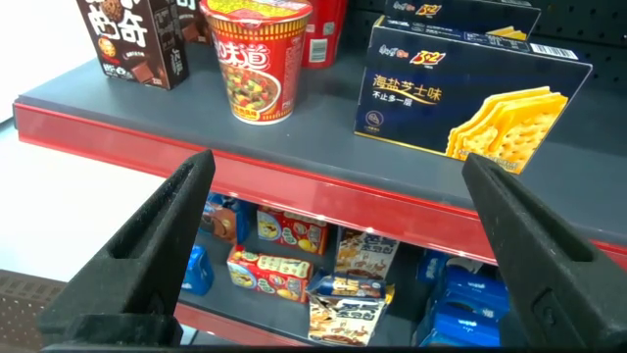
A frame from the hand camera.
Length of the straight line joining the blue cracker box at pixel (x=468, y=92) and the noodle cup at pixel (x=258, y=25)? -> ~18 centimetres
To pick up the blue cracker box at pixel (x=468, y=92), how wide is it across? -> ~11 centimetres
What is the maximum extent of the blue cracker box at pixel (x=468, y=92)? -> ~16 centimetres
